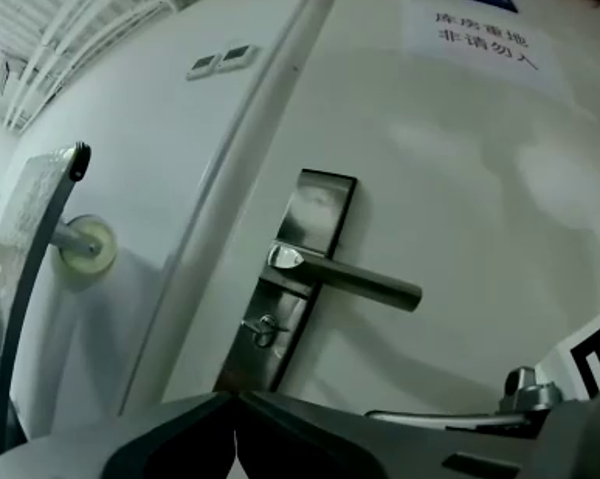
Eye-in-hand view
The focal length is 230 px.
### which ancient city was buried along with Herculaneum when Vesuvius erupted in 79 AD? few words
Pompeii, in Roman Italy

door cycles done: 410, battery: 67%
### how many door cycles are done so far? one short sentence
410 door cycles are done so far.

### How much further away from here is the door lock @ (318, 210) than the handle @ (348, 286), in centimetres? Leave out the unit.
8.2

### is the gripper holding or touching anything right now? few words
Nothing, it looks empty

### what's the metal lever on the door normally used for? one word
Opening

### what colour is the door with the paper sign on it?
The door is white.

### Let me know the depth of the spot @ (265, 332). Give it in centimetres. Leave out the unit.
23.6

